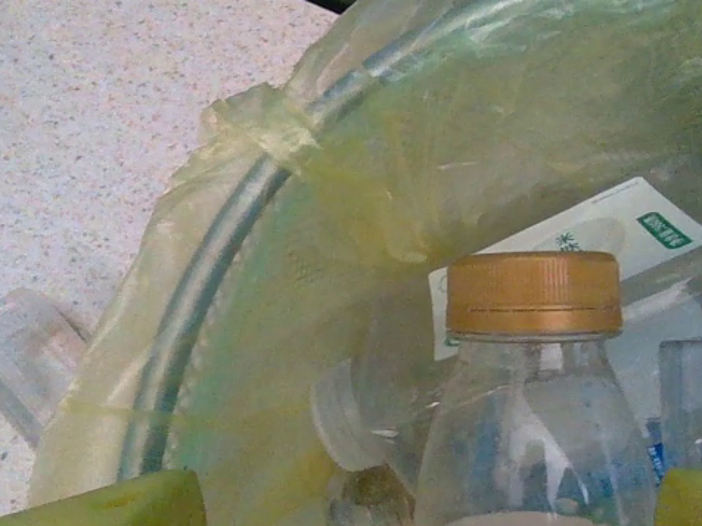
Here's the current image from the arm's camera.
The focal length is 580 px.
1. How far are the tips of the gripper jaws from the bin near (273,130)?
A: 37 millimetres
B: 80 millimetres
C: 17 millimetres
B: 80 millimetres
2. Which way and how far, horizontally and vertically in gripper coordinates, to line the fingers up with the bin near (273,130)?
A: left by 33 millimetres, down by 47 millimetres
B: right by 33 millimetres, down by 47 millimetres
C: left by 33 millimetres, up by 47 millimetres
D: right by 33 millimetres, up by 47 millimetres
C: left by 33 millimetres, up by 47 millimetres
